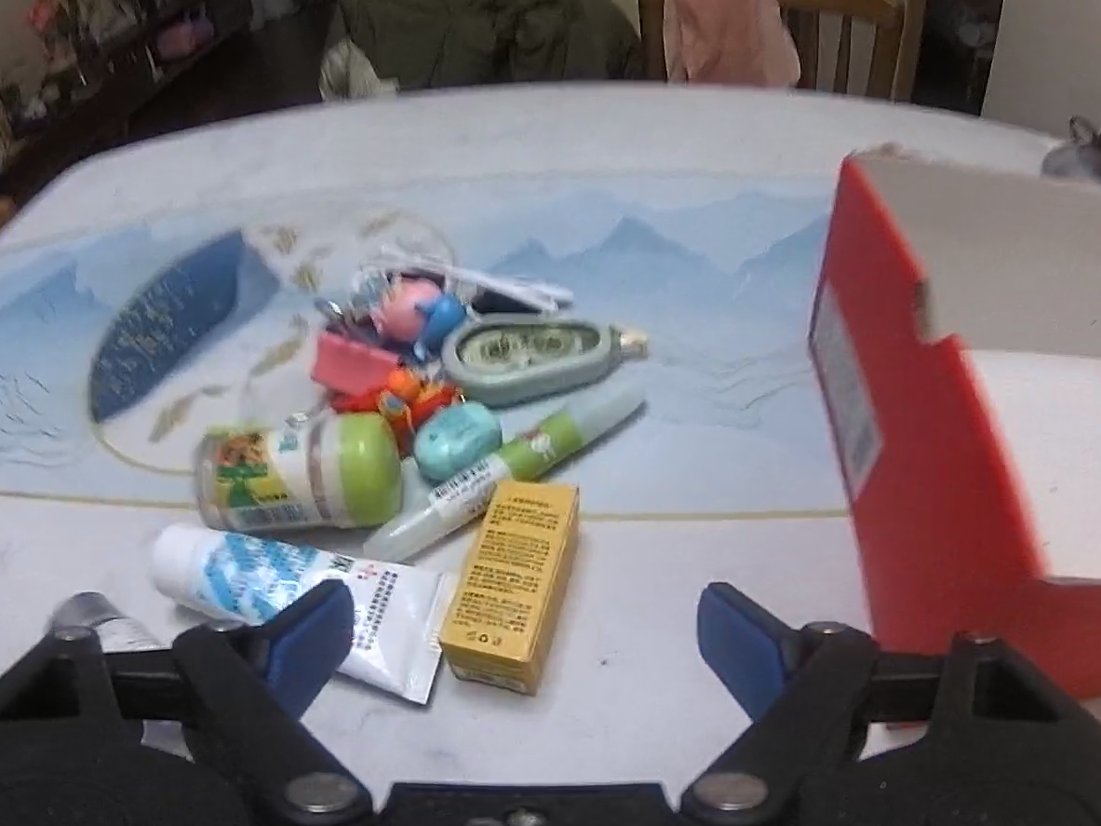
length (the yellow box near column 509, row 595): 7.5 centimeters
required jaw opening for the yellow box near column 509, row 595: 3.5 centimeters
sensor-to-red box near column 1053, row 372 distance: 30.8 centimeters
